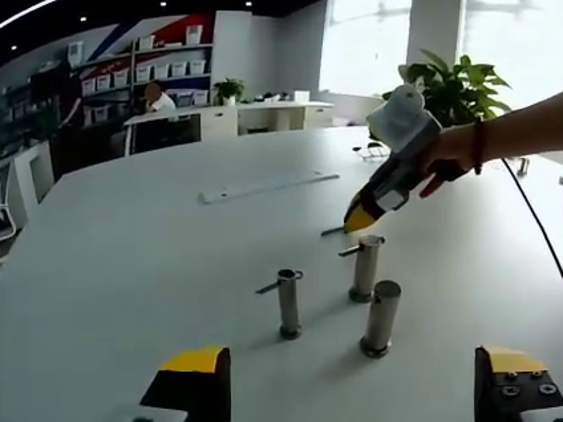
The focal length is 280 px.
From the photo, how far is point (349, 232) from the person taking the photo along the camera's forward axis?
0.380m

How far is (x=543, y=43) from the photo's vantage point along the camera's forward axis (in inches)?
47.39

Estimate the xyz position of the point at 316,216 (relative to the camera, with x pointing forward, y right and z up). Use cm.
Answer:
(43.0, 5.4, -0.9)

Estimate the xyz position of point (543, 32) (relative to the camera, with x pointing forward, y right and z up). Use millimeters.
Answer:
(1165, 1971, 1570)

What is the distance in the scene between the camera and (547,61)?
123.1cm

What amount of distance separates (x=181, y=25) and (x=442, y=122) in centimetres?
572.5

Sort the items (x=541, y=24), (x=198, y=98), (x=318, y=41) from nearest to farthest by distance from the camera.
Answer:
(x=541, y=24)
(x=318, y=41)
(x=198, y=98)

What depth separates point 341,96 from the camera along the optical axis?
3.798 meters

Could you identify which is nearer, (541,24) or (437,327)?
(437,327)

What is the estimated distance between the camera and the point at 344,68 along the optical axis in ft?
12.227

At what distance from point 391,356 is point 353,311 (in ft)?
0.199

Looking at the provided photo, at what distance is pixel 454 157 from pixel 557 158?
2.149 meters

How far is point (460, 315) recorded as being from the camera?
0.221 m

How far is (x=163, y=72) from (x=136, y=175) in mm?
4922

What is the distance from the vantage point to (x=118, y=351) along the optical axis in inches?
7.98

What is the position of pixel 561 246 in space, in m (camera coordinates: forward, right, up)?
(0.308, 0.483, -0.056)

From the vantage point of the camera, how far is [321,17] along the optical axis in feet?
12.744

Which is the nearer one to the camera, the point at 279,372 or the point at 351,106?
the point at 279,372

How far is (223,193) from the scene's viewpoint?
527 millimetres

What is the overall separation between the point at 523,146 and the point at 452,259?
17.2cm

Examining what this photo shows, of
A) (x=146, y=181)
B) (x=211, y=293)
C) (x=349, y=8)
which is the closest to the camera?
(x=211, y=293)

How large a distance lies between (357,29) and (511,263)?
13.454ft
